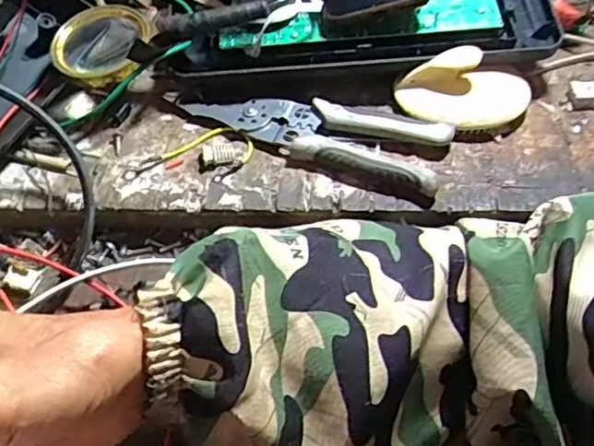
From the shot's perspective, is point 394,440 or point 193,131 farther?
point 193,131

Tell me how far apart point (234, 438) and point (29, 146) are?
26.2 centimetres

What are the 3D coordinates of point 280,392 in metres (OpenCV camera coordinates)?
(-0.008, 0.082, 0.292)

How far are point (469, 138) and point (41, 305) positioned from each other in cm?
30.6

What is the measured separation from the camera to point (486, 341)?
325mm

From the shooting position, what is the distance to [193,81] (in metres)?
0.44

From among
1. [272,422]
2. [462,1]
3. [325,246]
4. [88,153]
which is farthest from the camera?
[462,1]

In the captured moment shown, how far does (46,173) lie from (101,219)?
5.0 centimetres

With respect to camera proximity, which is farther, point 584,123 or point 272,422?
point 584,123

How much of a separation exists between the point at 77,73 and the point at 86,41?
1.43 inches

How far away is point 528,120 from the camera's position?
0.44 metres

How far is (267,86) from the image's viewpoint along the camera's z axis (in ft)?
1.46

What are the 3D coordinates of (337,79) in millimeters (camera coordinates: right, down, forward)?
(30, -106, 447)

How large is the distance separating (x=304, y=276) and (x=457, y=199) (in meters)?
0.14

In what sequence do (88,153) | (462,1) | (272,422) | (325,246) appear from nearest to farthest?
(272,422)
(325,246)
(88,153)
(462,1)

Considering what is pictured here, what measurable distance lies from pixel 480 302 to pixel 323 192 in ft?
0.42

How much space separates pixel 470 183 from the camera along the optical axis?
408 millimetres

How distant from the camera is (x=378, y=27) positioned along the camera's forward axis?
452 millimetres

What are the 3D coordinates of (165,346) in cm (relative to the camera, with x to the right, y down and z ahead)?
(-5.9, 5.5, 27.0)

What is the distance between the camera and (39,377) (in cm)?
23.9

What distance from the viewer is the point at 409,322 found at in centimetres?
31.4

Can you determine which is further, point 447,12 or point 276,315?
point 447,12

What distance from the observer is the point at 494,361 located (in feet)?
1.06
